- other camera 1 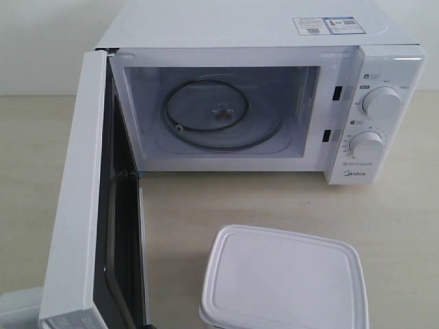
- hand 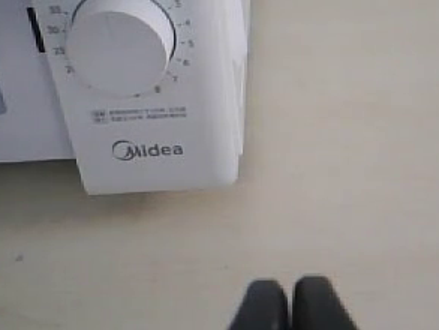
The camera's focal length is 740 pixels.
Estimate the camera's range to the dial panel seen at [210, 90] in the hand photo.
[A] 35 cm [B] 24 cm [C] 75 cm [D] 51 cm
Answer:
[A] 35 cm
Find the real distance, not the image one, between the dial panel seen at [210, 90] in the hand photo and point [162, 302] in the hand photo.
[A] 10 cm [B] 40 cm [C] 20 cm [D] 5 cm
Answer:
[A] 10 cm
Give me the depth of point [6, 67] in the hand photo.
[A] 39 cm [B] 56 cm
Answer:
[A] 39 cm
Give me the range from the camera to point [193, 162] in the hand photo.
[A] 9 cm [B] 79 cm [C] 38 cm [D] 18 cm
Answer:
[C] 38 cm
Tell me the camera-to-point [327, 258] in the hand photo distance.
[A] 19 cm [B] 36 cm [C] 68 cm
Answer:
[B] 36 cm
